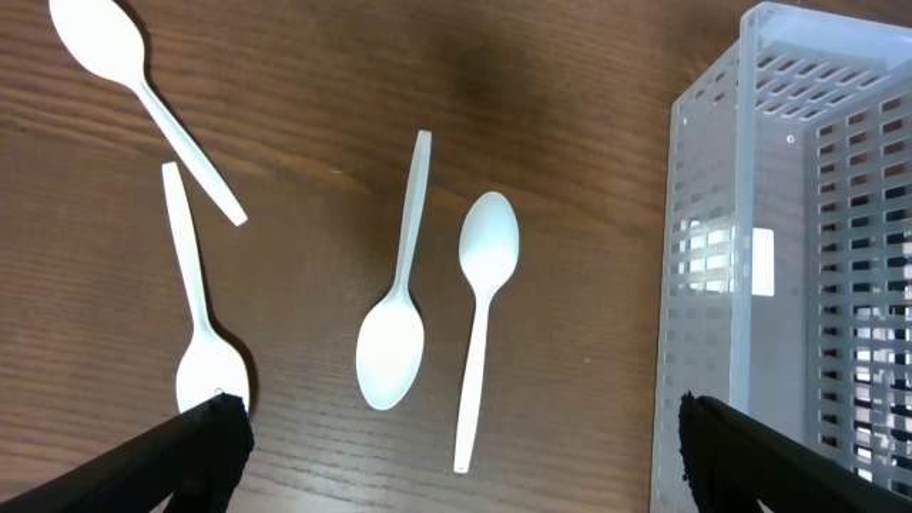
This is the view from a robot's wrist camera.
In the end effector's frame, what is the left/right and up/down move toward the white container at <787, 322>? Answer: right by 22.0cm, down by 10.2cm
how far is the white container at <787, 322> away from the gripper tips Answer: approx. 30.7cm
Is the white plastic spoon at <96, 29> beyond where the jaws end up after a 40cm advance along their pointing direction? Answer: no
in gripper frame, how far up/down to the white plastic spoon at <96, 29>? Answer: up by 7.5cm
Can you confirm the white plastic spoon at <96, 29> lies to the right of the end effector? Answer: no
